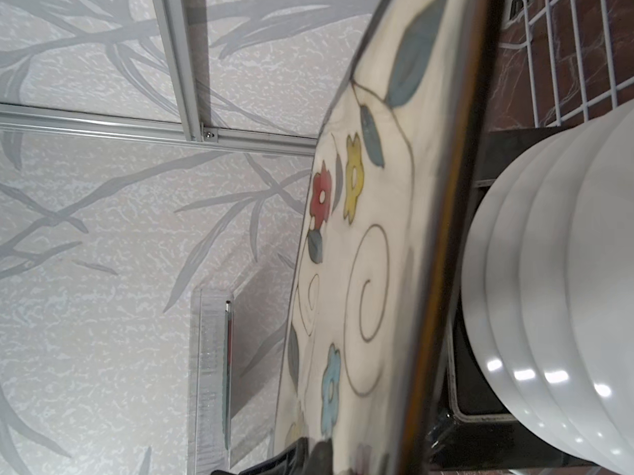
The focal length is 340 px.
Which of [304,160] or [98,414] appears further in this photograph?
[304,160]

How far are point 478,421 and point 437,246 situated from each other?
0.613ft

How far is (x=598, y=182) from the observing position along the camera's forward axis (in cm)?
13.8

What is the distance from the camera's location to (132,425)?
0.675 m

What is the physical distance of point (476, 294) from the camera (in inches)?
7.62

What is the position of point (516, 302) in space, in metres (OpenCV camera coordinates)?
(0.105, 0.032, 0.168)

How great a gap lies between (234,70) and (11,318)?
55.6cm

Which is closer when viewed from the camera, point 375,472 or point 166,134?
point 375,472

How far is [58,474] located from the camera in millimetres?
639

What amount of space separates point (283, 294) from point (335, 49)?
464 mm

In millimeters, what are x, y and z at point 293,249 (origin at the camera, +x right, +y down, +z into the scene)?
(-49, 28, 795)

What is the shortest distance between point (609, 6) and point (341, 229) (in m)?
0.352

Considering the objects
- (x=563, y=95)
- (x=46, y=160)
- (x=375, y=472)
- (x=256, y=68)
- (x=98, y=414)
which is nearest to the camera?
(x=375, y=472)

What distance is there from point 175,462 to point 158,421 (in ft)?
0.266

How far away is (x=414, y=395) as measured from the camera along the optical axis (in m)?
0.064

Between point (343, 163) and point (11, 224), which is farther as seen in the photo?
point (11, 224)

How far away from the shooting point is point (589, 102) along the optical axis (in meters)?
0.303

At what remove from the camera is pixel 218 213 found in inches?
30.24

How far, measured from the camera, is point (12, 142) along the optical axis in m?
0.703

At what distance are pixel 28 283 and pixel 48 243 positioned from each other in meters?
0.072

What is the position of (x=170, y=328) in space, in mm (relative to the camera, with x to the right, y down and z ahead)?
(-284, 172, 714)

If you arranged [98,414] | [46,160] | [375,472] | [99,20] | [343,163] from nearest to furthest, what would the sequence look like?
1. [375,472]
2. [343,163]
3. [99,20]
4. [98,414]
5. [46,160]

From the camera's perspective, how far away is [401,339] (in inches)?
2.74
